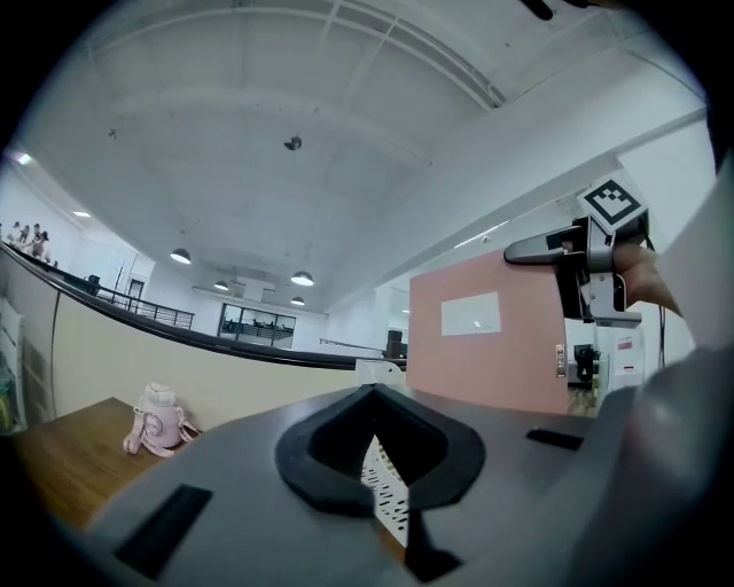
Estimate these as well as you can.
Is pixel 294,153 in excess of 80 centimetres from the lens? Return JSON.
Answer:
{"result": true}
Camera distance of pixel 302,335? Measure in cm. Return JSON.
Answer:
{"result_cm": 584}
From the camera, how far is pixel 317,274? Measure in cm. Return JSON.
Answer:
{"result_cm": 578}
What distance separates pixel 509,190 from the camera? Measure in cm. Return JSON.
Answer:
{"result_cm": 101}
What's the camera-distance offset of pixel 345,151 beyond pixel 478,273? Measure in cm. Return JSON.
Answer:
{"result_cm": 179}
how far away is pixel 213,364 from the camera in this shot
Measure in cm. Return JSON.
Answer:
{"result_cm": 37}
